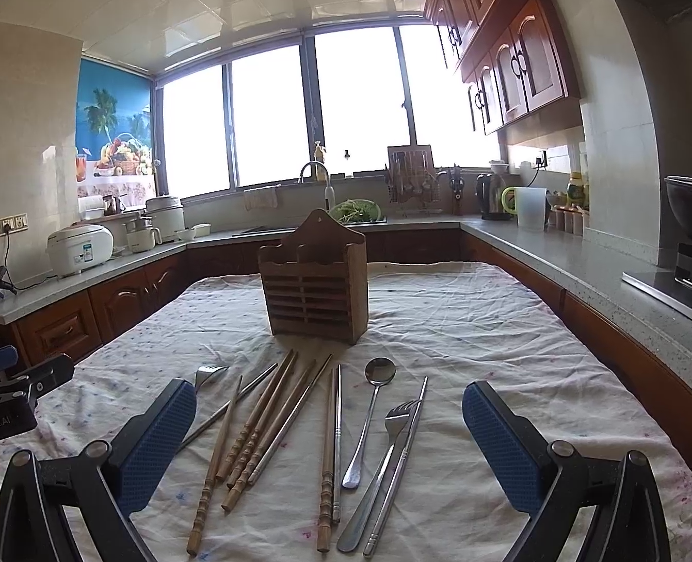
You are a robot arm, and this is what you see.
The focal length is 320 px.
**Which is further off, the spot at (367, 404) or the spot at (425, 453)?**
spot at (367, 404)

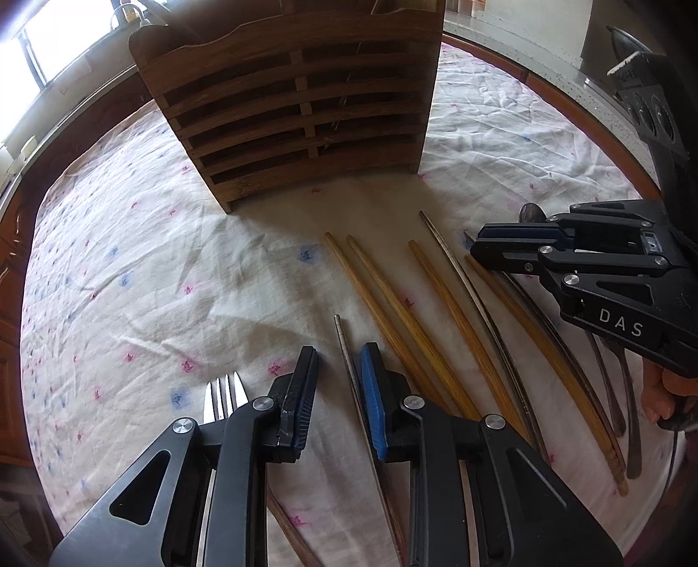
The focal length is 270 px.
**Which is further off, the spot at (381, 367) or the spot at (286, 237)?**
spot at (286, 237)

